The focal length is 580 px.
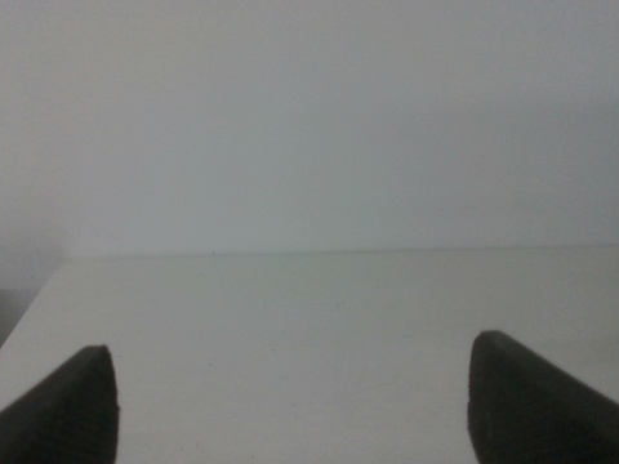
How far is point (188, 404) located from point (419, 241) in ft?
1.133

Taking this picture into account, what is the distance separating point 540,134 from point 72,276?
51.9cm

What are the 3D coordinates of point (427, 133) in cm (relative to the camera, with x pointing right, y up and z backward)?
(12.4, 10.4, -62.4)

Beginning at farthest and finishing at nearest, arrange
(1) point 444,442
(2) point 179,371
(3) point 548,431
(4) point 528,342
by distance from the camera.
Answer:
(4) point 528,342 > (2) point 179,371 > (1) point 444,442 > (3) point 548,431

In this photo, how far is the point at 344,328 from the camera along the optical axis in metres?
0.521

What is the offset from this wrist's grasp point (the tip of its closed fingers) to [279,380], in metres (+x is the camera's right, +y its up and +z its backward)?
(-0.021, -0.084, -0.330)

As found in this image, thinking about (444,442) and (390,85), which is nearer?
(444,442)

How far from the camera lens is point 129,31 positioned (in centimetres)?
56.2

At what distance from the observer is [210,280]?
23.93 inches

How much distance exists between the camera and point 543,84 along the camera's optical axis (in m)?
0.613

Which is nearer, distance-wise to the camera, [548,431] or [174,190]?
[548,431]

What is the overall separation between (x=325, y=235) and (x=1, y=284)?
1.225ft

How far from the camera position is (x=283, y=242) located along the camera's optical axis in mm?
659

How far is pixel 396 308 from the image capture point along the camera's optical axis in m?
0.553

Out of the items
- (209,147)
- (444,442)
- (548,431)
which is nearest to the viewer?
(548,431)

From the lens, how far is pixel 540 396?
0.302 ft

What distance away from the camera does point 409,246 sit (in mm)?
672

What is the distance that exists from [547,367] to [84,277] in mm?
586

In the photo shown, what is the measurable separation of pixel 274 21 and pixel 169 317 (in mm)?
302

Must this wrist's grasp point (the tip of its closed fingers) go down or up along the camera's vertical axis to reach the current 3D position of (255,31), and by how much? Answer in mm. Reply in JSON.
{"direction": "up", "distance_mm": 228}

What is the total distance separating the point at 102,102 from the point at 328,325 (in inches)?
12.56

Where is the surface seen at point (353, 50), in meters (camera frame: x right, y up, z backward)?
(0.044, 0.180, -0.586)

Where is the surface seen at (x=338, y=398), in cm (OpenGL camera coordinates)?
(2.1, -12.3, -43.1)

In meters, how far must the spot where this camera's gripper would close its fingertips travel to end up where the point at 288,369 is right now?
0.353

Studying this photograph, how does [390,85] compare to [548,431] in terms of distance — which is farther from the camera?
[390,85]

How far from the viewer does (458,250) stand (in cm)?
67.6

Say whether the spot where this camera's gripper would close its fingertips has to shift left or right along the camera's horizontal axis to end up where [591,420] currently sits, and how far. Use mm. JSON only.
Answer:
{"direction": "right", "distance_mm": 41}
